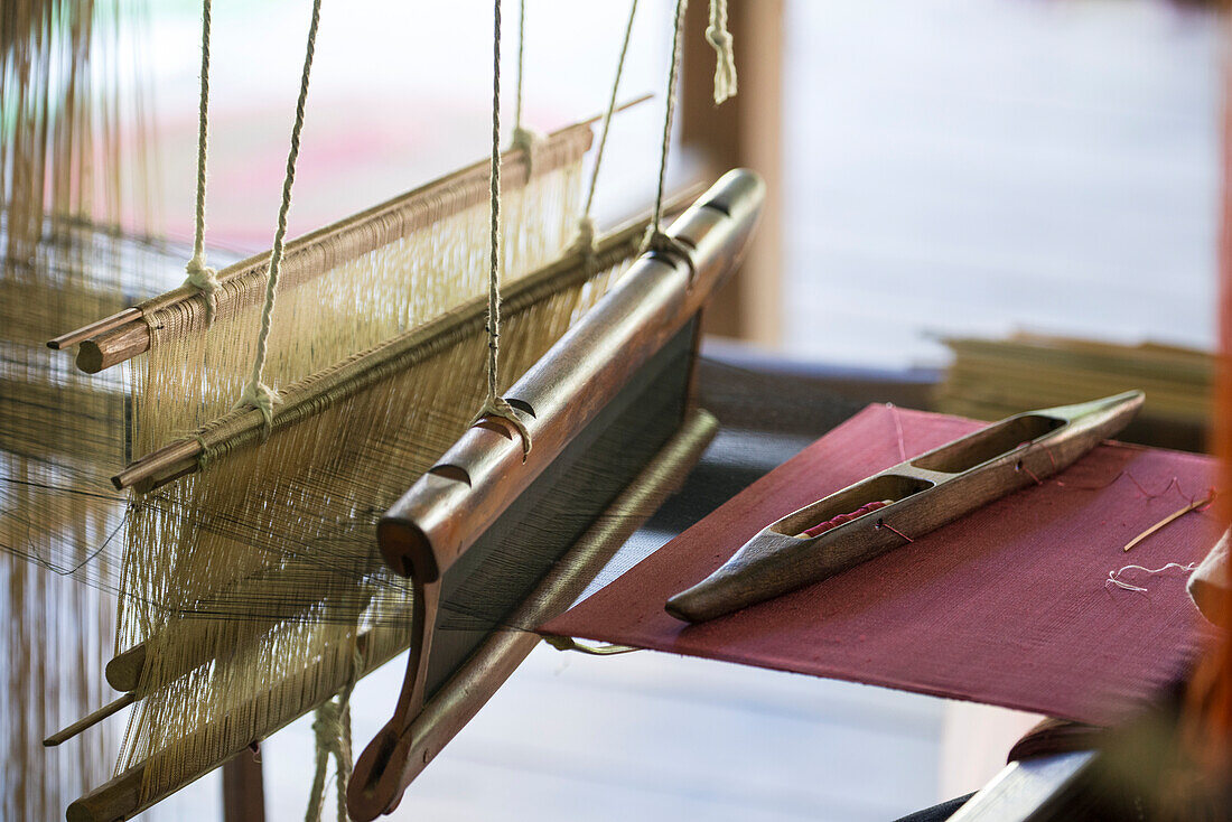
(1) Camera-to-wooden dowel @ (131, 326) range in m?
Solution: 1.33 metres
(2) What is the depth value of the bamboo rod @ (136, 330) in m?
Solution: 1.33 metres
